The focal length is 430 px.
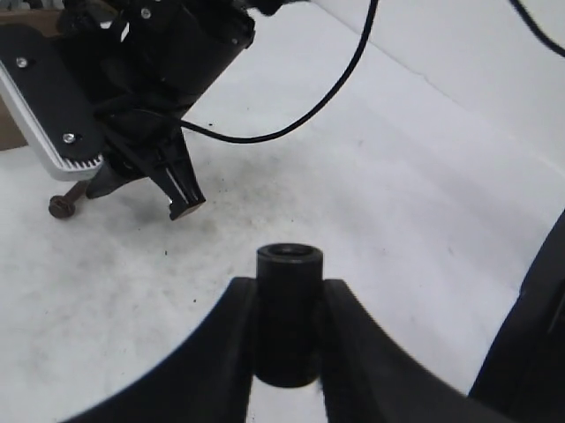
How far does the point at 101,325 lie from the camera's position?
30.6 centimetres

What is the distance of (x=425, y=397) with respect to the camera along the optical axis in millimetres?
66

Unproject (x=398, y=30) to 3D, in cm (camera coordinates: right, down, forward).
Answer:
(21.1, -29.8, 80.2)

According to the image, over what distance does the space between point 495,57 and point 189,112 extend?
19.96 inches

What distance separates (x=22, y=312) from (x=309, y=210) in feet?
0.883

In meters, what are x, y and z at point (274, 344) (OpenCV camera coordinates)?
(-0.002, 0.037, 0.107)

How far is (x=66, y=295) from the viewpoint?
0.313m

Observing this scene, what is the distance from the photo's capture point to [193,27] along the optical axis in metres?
0.237

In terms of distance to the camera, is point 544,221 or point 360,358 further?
point 544,221

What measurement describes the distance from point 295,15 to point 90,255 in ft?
2.178

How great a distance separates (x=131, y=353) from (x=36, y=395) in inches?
2.28

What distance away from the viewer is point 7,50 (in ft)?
0.685

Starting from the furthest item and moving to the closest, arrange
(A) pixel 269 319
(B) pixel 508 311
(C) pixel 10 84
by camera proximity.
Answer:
(B) pixel 508 311, (C) pixel 10 84, (A) pixel 269 319

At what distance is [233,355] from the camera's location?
3.10 inches

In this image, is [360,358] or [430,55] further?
[430,55]

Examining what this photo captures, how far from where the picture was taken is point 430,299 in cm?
42.3

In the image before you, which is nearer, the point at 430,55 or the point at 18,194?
the point at 18,194

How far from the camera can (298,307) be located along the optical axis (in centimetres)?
10.7

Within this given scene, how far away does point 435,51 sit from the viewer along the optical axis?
30.35 inches

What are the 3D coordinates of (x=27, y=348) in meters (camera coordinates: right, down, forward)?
(-0.163, 0.100, 0.281)

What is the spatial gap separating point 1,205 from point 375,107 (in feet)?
1.691

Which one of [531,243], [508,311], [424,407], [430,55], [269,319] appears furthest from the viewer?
[430,55]
